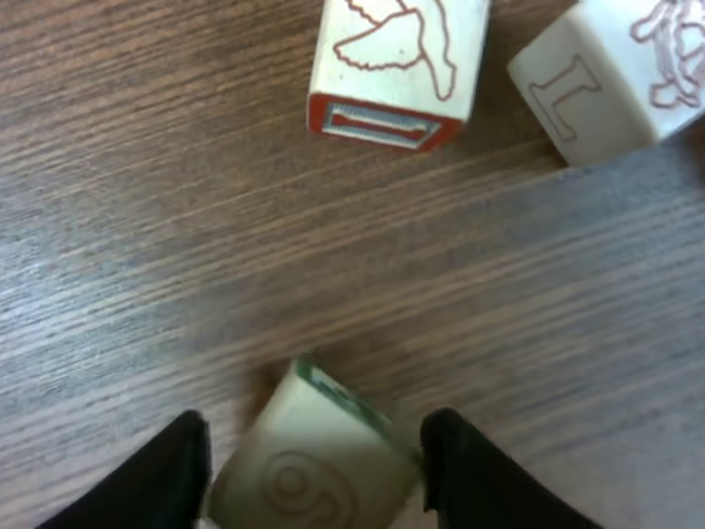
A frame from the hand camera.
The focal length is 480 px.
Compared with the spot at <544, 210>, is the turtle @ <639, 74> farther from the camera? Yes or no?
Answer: No.
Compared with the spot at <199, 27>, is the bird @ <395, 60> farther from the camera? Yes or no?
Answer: No.
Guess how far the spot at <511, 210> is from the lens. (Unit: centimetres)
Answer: 12.0 centimetres.
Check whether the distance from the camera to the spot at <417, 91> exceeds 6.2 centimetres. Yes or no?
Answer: Yes.
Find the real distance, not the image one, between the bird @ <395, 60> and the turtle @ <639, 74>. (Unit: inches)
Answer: 1.8 inches.
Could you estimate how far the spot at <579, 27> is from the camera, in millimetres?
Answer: 89 millimetres.
